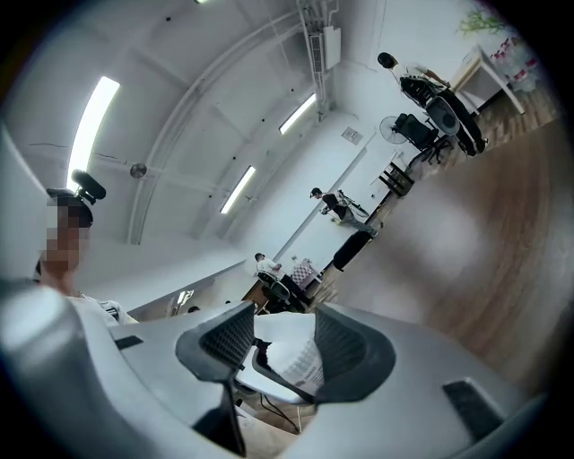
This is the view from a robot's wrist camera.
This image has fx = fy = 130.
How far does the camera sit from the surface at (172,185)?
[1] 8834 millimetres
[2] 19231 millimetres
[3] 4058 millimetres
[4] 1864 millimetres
[4] 1864 millimetres
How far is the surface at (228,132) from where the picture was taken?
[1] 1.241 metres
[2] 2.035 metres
[2] 2.035 metres
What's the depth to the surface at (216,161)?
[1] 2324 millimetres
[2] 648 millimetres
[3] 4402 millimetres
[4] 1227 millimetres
[1] 2324 millimetres
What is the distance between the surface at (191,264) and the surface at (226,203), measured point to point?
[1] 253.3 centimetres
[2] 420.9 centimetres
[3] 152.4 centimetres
[3] 152.4 centimetres
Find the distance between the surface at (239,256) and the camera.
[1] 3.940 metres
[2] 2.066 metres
[1] 3.940 metres
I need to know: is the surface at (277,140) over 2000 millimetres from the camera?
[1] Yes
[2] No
[1] Yes
